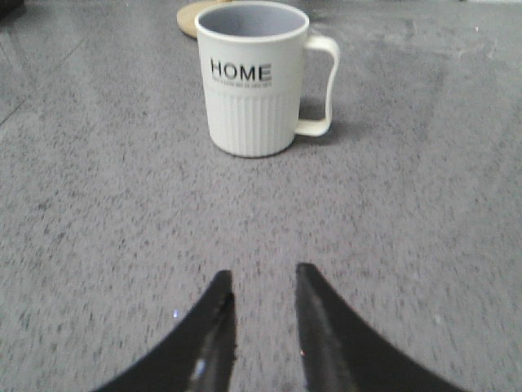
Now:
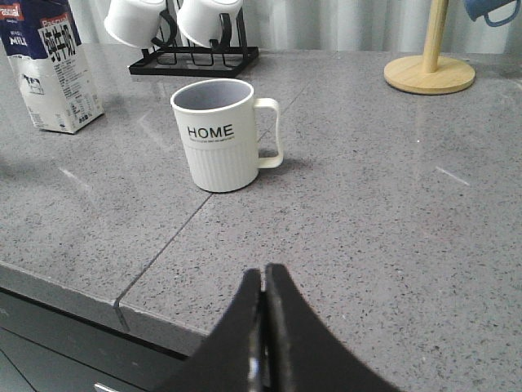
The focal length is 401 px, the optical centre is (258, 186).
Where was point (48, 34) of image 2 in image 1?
out of view
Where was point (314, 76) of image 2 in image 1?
[96, 26]
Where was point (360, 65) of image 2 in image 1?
[153, 13]
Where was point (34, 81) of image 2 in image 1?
out of view
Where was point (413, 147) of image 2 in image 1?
hidden
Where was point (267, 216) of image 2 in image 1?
[19, 216]
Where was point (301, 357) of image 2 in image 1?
on the gripper
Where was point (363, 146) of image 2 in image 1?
[154, 107]
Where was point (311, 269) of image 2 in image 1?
[78, 283]
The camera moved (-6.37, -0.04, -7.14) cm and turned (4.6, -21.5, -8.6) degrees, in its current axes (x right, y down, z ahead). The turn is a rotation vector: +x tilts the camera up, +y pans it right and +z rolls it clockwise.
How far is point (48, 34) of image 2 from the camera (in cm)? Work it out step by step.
In image 1: out of view, so can't triangulate
Estimated depth ~ 51.4 cm
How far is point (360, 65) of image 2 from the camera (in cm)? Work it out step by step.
In image 1: (153, 13)
Lens distortion: small
Corrected for the turn = (153, 13) rotated by (-4.6, 21.5, 8.6) degrees = (330, 50)
Shift in x = 330 - 360 = -30 px
Pixels from centre = 330 - 258 = 72 px
Depth = (focal length * move right - pixels from centre * move ahead) / shift = (401 * (-6.37) - 72 * (-7.14)) / (-30) = (-2554.37 - (-514.08)) / (-30) = -2040.29 / (-30) = 68.0 cm
